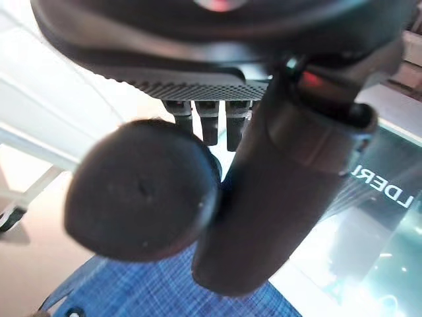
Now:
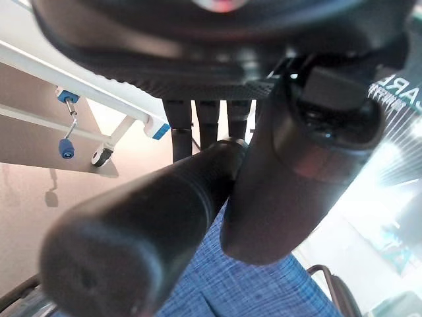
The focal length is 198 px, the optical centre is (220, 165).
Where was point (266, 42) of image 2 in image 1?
on the gripper
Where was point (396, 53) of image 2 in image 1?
on the gripper
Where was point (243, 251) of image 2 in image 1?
on the gripper
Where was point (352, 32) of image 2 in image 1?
on the gripper
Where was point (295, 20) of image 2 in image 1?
on the gripper
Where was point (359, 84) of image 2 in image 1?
on the gripper
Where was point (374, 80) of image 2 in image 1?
on the gripper
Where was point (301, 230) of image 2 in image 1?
on the gripper
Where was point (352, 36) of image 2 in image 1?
on the gripper
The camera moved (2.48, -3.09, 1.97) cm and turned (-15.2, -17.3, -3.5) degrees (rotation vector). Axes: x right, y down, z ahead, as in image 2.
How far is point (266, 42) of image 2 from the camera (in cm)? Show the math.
In image 1: it moves with the camera, so can't triangulate
Depth ≈ 4.5 cm
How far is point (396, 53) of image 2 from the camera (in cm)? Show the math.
In image 1: it moves with the camera, so can't triangulate
Depth ≈ 5.0 cm
